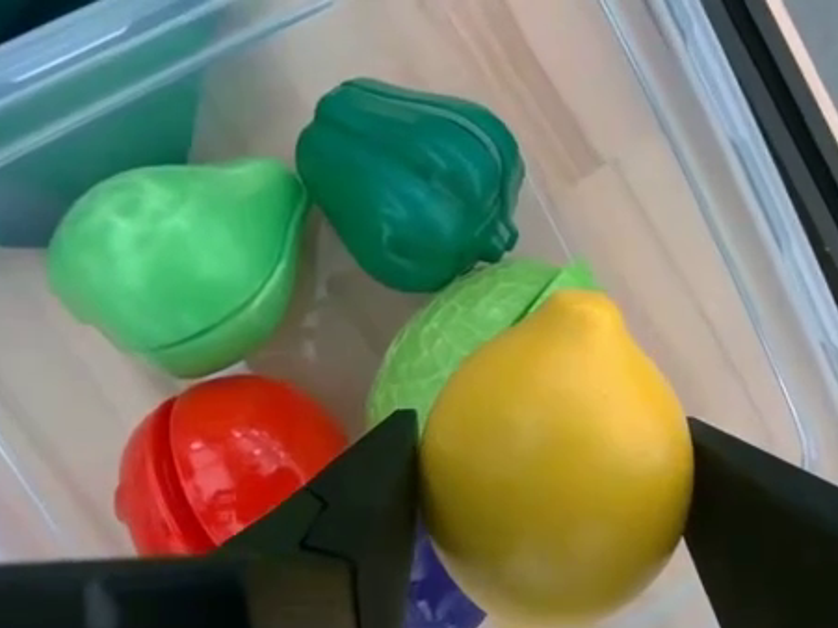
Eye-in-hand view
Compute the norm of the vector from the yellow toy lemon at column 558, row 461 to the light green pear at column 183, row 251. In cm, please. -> 9.2
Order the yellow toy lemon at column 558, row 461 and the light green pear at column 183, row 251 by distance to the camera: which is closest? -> yellow toy lemon
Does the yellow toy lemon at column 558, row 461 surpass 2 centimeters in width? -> Yep
